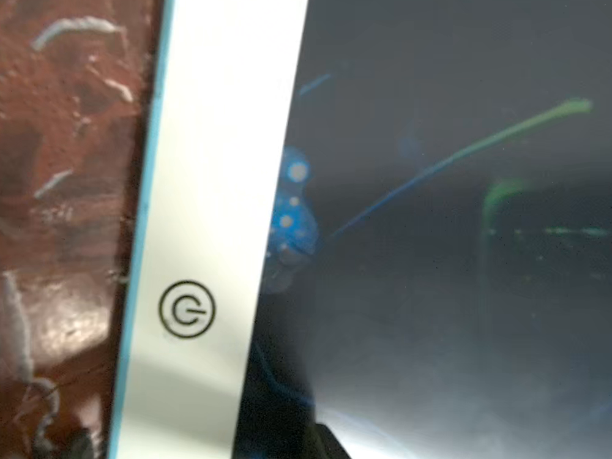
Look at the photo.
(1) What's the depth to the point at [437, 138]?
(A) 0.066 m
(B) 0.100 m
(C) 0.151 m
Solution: (B) 0.100 m
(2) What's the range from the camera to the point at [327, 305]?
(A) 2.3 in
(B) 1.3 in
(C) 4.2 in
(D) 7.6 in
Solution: (C) 4.2 in
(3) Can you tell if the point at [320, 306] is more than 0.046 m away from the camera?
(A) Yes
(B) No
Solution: (A) Yes
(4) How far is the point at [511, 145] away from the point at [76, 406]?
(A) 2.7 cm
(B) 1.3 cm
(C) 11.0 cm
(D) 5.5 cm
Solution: (C) 11.0 cm
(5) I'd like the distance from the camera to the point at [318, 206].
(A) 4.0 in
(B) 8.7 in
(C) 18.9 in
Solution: (A) 4.0 in
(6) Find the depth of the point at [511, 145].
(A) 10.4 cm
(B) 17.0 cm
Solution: (A) 10.4 cm
